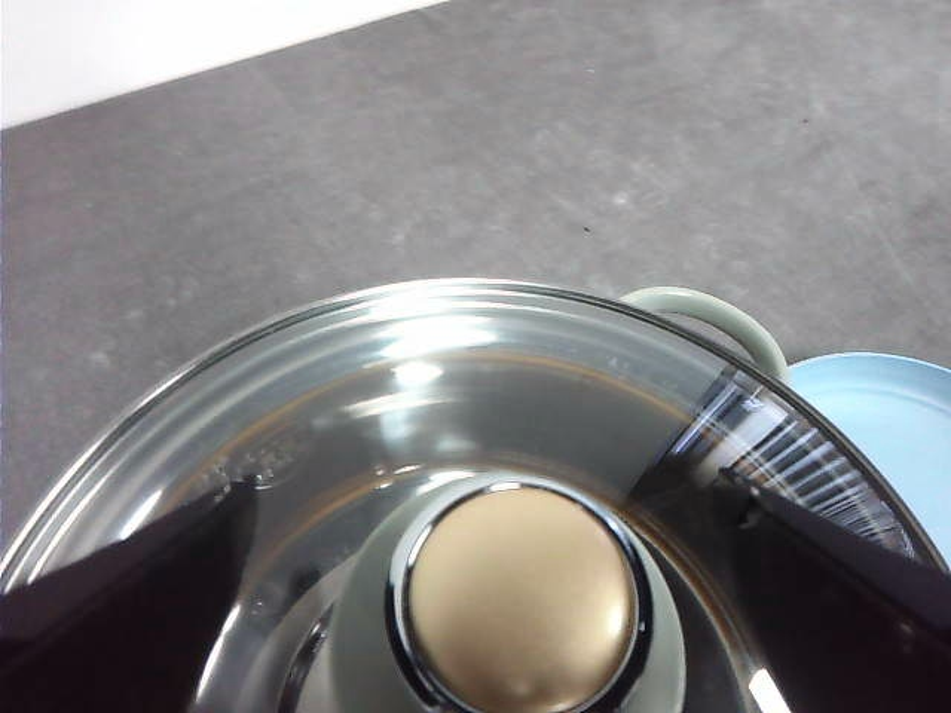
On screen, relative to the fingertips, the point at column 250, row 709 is lower.
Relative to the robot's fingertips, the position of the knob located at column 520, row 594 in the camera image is lower.
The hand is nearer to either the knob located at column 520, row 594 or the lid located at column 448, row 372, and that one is the knob.
